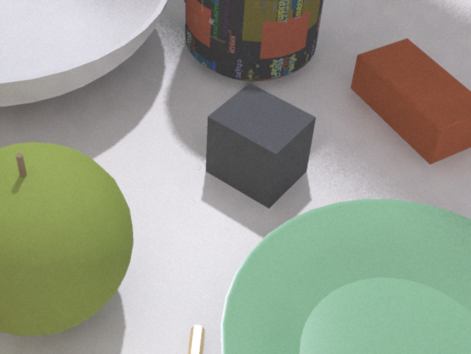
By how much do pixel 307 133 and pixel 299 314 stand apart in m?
0.090

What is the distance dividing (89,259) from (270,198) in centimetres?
11.4

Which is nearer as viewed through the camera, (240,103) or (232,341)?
(232,341)

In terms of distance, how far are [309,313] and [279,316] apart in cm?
1.6

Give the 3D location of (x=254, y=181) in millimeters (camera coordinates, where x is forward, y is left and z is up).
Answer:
(371, -9, -2)

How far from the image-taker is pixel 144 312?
1.084ft

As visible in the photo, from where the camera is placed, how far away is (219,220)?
1.210 ft

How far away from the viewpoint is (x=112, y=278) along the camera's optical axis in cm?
29.6

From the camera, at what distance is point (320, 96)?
17.23 inches

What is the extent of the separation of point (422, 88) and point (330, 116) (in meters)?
0.052

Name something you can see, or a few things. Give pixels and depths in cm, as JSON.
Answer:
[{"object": "block", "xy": [415, 99], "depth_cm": 40.0}]

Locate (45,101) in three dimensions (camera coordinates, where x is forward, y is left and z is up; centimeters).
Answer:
(42.2, 10.3, 4.1)

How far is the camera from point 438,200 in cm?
38.6

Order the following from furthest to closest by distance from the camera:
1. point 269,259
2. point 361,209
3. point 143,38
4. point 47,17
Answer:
point 47,17
point 143,38
point 361,209
point 269,259

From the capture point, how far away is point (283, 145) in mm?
354

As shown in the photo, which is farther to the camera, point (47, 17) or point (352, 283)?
point (47, 17)

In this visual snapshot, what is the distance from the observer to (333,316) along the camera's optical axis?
0.329m

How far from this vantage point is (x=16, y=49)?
446 mm
